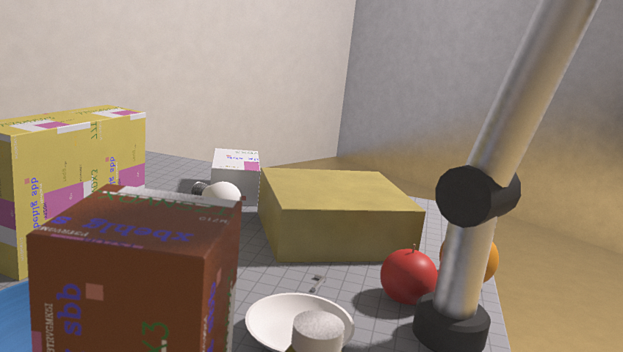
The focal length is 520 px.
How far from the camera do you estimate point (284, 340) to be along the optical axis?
1.608ft

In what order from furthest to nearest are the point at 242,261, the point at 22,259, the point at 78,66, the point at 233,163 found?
1. the point at 78,66
2. the point at 233,163
3. the point at 242,261
4. the point at 22,259

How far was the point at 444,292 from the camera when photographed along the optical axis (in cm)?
50.2

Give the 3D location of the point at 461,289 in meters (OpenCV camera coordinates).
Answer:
(0.142, 0.108, 0.492)

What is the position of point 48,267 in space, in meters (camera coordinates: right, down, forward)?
(-0.105, 0.036, 0.206)

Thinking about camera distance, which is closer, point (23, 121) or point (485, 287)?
point (23, 121)

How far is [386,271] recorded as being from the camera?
574 millimetres

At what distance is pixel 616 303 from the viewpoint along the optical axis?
7.433ft

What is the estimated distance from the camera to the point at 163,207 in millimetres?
243

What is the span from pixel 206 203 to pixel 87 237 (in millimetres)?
63

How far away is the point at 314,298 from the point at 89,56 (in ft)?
8.125

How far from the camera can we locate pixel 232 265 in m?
0.259

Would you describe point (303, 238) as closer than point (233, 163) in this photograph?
Yes

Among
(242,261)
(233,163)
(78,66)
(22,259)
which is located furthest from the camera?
(78,66)

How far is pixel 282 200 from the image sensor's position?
2.160 feet

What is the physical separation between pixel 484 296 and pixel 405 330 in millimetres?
143

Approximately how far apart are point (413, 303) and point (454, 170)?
179 millimetres

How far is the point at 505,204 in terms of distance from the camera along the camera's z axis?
469 mm

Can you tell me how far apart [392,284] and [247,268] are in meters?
0.178

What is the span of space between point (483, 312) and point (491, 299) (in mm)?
110

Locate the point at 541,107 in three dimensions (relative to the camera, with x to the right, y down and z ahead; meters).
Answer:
(0.189, -0.057, 0.428)

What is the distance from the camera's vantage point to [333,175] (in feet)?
2.591

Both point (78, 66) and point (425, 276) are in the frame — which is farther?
point (78, 66)
